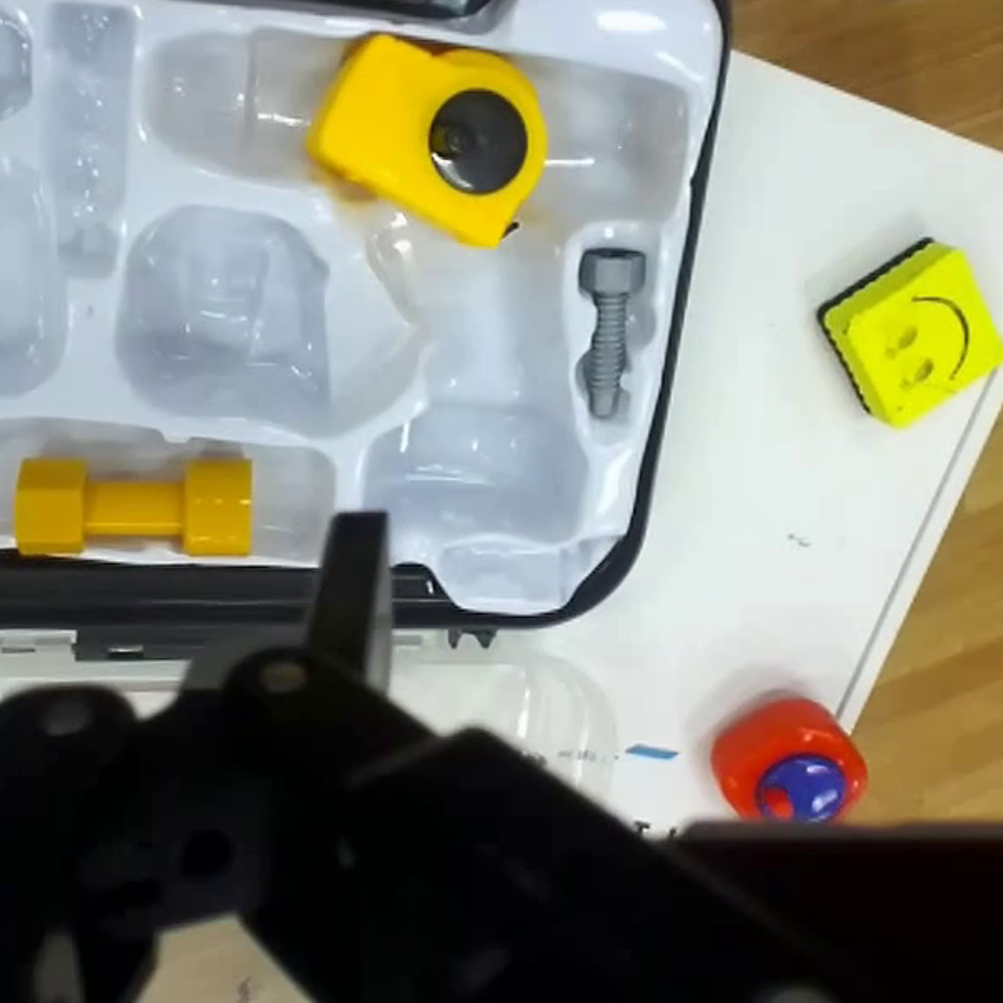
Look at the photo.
* **depth at the yellow smiley block at [908, 325]:** 43.4 cm
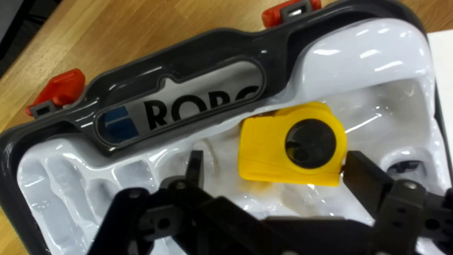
* **depth at the yellow toy tape measure at [293, 139]:** 16.0 cm
